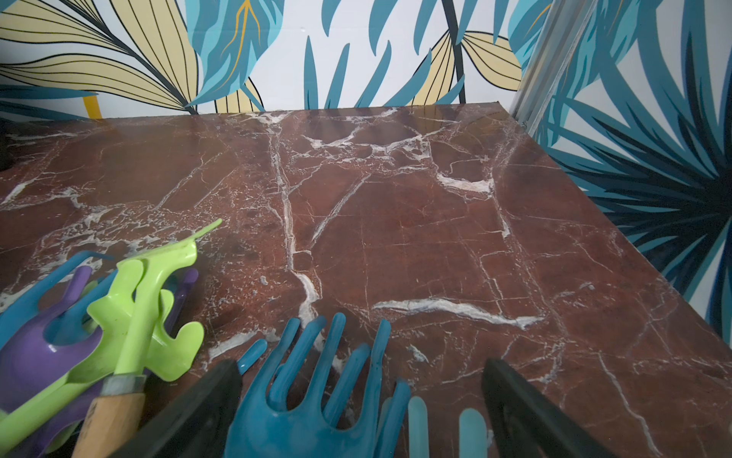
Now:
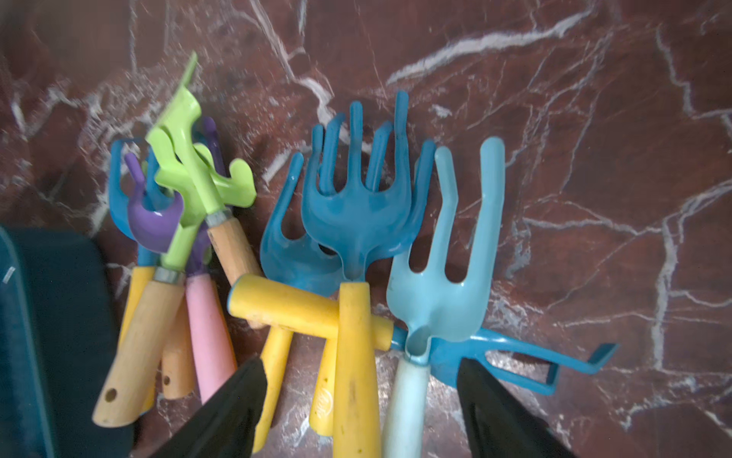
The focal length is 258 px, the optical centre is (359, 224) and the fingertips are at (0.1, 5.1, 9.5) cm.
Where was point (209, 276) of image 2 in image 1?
out of view
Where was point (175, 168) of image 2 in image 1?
[122, 302]
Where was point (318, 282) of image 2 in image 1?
out of view
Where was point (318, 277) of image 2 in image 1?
out of view
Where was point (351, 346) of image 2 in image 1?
out of view
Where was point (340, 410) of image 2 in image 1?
out of view
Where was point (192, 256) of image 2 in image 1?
[40, 431]
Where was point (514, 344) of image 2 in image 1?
out of view
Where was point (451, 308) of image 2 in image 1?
out of view
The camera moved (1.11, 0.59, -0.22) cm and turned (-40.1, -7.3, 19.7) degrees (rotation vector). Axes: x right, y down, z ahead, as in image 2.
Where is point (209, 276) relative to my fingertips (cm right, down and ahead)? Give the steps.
In image 1: out of view, so can't triangulate
Estimated depth ≈ 20.2 cm
Right of the camera ≈ -11.8 cm
Down from the camera ≈ 3.8 cm
From the fingertips = (right, down, depth) − fingertips = (-11.8, 3.8, 20.2) − (0.1, 5.1, 9.5) = (-11.9, -1.3, 10.7) cm
Between the fingers? no
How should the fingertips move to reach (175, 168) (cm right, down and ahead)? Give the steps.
In image 1: (122, 302)
Lens distortion: small, but non-square pixels can throw off triangulation
Estimated depth ≈ 20.0 cm
Right of the camera ≈ -14.3 cm
Down from the camera ≈ -4.1 cm
From the fingertips = (right, down, depth) − fingertips = (-14.3, -4.1, 20.0) − (0.1, 5.1, 9.5) = (-14.4, -9.2, 10.5) cm
Between the fingers? no
